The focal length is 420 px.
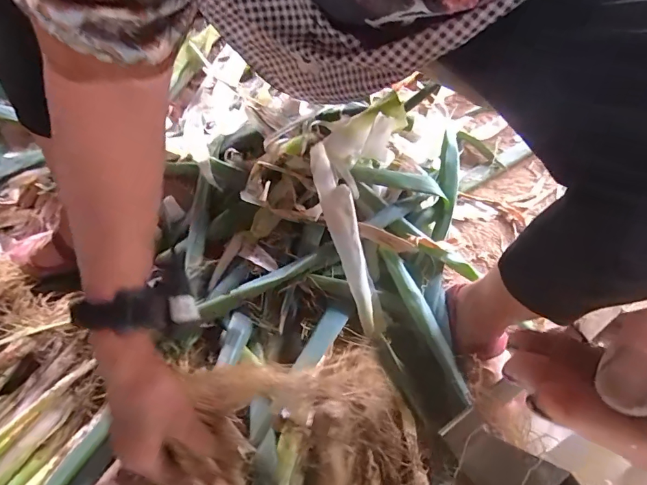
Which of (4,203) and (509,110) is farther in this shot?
(4,203)

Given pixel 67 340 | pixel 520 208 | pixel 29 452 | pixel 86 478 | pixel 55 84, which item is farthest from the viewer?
pixel 520 208

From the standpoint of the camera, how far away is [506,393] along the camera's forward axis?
431 millimetres

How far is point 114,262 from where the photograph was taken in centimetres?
34.4

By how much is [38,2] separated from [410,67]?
0.279m

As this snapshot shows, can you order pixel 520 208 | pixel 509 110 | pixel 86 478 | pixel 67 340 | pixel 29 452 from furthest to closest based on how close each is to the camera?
pixel 520 208
pixel 67 340
pixel 29 452
pixel 86 478
pixel 509 110

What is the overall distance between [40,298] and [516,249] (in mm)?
639

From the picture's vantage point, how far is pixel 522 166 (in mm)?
719

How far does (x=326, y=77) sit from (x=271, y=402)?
0.396m

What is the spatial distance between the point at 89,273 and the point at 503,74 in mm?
403

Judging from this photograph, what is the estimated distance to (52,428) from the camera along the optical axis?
0.542 metres

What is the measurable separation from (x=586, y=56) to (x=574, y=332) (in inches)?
11.01

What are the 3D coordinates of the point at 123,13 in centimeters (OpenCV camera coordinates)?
(-12.4, -14.3, 27.1)

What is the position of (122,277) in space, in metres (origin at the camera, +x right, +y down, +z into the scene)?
(-0.159, 0.028, 0.347)

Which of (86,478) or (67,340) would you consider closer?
(86,478)

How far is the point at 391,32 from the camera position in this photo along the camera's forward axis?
15.93 inches

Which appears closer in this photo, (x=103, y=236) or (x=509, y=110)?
(x=103, y=236)

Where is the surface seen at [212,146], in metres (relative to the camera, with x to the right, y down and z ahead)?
(-0.171, -0.149, 0.665)

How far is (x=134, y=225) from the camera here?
0.360m

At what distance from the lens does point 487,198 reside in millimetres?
704

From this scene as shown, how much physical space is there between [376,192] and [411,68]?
25.7 centimetres

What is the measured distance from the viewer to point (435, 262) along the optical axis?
1.970 ft

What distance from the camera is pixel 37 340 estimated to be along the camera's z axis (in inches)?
22.41
